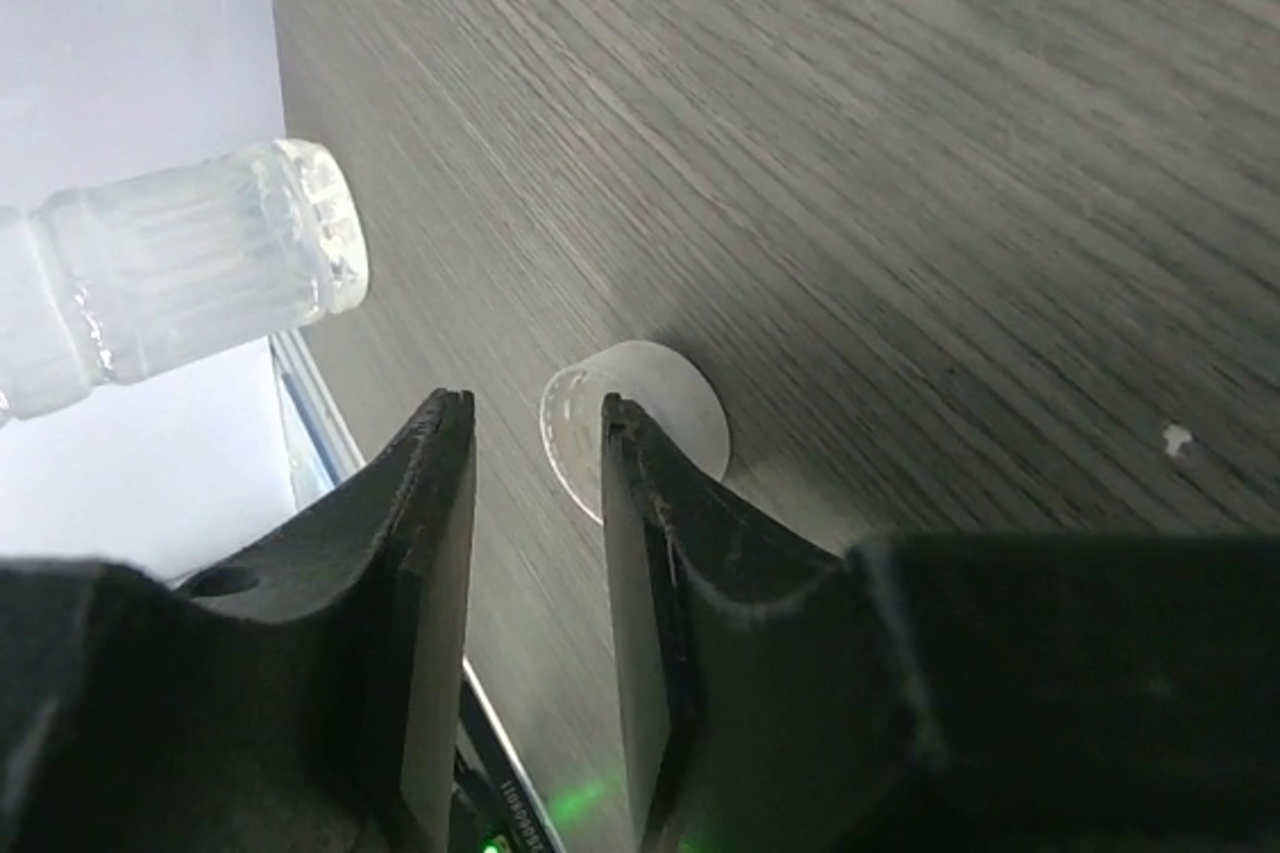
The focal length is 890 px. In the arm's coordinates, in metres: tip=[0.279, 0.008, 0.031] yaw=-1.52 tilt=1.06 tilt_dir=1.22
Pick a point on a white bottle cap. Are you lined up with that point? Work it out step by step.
White bottle cap: pixel (681, 393)
Going straight down, the gripper lands at: (559, 413)
Gap right in the image ~ 0.014 m
Gap up in the image ~ 0.007 m
Image right, in the arm's axes = (cos(yaw), sin(yaw)) = (cos(-1.52), sin(-1.52)) = (0.051, -0.999)
Image up, in the arm's axes = (-sin(yaw), cos(yaw)) = (0.999, 0.051)
Move = gap right * image right + gap up * image up = 0.014 * (0.051, -0.999) + 0.007 * (0.999, 0.051) = (0.008, -0.014) m
Target = tip + move = (0.279, 0.008) + (0.008, -0.014) = (0.287, -0.006) m
Length of the move = sqrt(0.008**2 + (-0.014)**2) = 0.016 m
Lined up (within 0.02 m)? 0.016 < 0.02, so yes
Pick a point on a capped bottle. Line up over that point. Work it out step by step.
Capped bottle: pixel (100, 296)
Going straight down, the gripper lands at: (559, 413)
Gap right in the image ~ -0.160 m
Gap up in the image ~ -0.037 m (measured parallel to the ground, though from here the point appears above the landing spot)
Image right, in the arm's axes = (cos(yaw), sin(yaw)) = (cos(-1.52), sin(-1.52)) = (0.051, -0.999)
Image up, in the arm's axes = (-sin(yaw), cos(yaw)) = (0.999, 0.051)
Move = gap right * image right + gap up * image up = -0.160 * (0.051, -0.999) + (-0.037) * (0.999, 0.051) = (-0.045, 0.158) m
Target = tip + move = (0.279, 0.008) + (-0.045, 0.158) = (0.234, 0.166) m
Length of the move = sqrt((-0.045)**2 + 0.158**2) = 0.164 m
Already lined up (within 0.02 m)? 0.164 >= 0.02, so no
